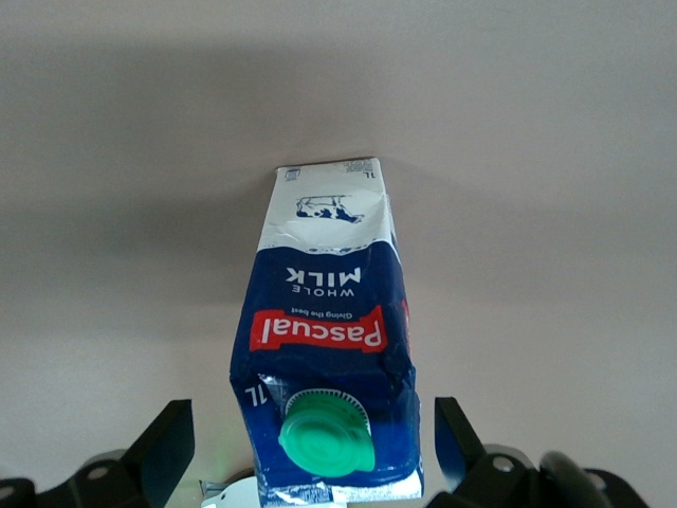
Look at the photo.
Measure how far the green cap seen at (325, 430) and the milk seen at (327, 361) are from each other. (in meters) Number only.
0.023

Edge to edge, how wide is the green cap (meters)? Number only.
0.032

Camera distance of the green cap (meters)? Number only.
0.141

